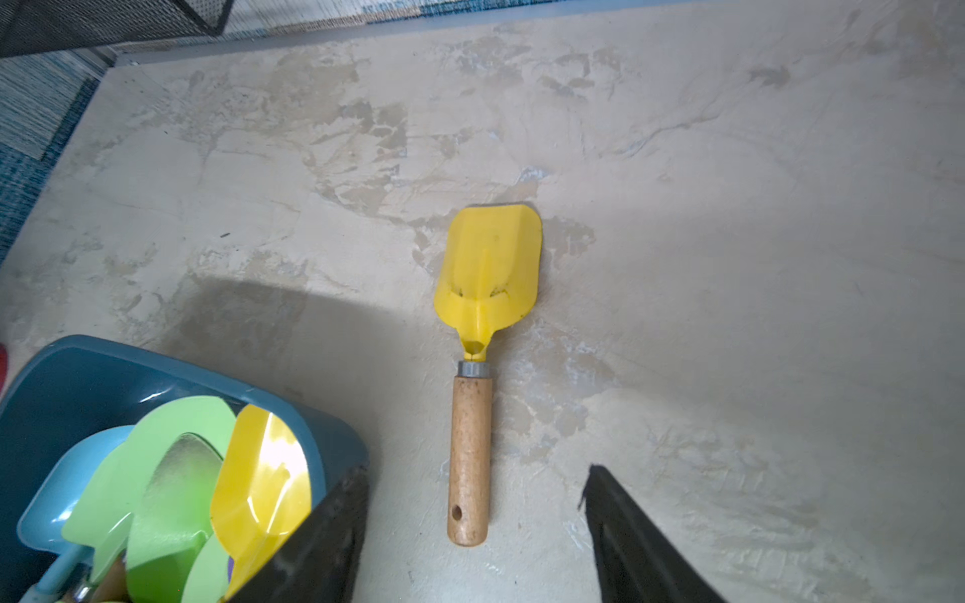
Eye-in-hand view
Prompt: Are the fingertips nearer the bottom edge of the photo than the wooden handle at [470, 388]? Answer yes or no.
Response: Yes.

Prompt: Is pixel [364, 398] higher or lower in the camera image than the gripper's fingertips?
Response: Pixel [364, 398] is higher in the camera image.

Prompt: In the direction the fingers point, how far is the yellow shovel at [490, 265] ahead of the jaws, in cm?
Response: I'd say 13.2 cm.

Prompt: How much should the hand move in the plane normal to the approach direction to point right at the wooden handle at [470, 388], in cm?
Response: Move the gripper 0.5 cm left and 3.4 cm down.

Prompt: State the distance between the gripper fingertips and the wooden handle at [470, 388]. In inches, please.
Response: Something like 3.5 in.

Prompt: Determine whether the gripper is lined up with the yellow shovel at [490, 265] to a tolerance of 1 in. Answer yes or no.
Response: Yes

